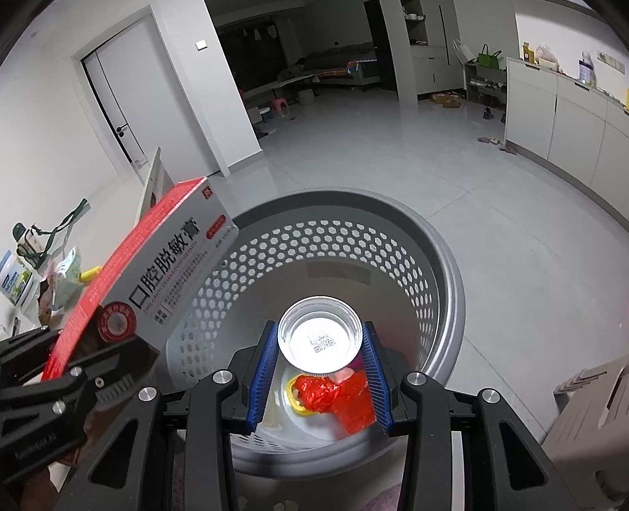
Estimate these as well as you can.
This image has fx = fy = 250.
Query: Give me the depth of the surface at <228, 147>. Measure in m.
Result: 2.147m
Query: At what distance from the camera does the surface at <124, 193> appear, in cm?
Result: 49.6cm
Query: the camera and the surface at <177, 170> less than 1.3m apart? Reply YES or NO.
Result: NO
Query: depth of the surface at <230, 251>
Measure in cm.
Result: 28.2cm
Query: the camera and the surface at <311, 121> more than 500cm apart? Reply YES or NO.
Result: NO
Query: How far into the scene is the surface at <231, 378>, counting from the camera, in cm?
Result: 7.3cm
